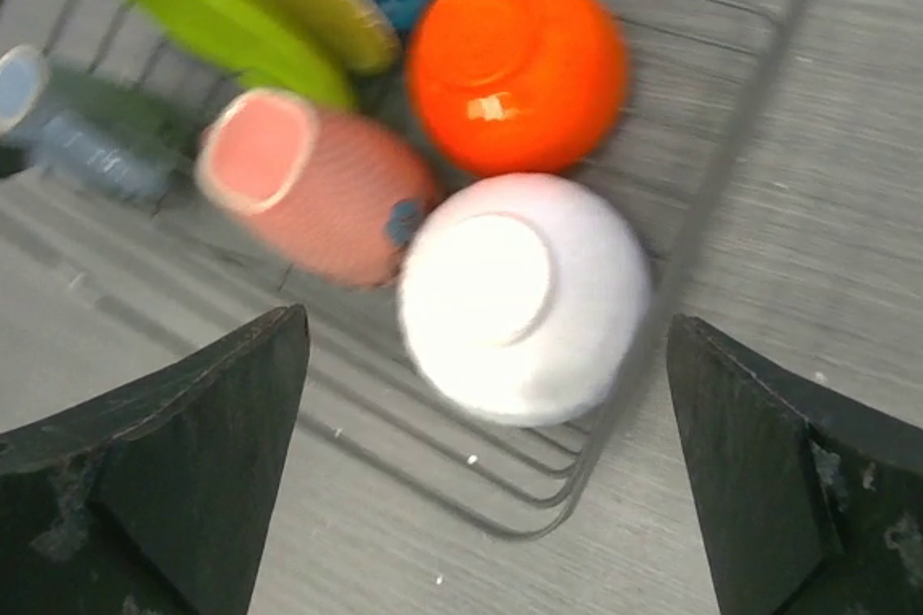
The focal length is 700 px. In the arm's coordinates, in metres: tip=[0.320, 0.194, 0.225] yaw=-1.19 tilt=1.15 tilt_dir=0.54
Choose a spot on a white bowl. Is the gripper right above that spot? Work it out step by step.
White bowl: pixel (523, 288)
Where the gripper would land: (616, 376)
Offset right in the picture: about -0.027 m
Offset up in the picture: about 0.032 m
Picture right, in the arm's axes = (cos(yaw), sin(yaw)) = (cos(-1.19), sin(-1.19)) = (0.372, -0.928)
Picture up, in the arm's axes = (-sin(yaw), cos(yaw)) = (0.928, 0.372)
Move = offset right * picture right + offset up * picture up = -0.027 * (0.372, -0.928) + 0.032 * (0.928, 0.372) = (0.020, 0.037) m
Target = tip + move = (0.320, 0.194) + (0.020, 0.037) = (0.340, 0.231) m
Distance to move = sqrt(0.020^2 + 0.037^2) = 0.042 m
Lined up (within 0.02 m)? 0.042 >= 0.02, so no
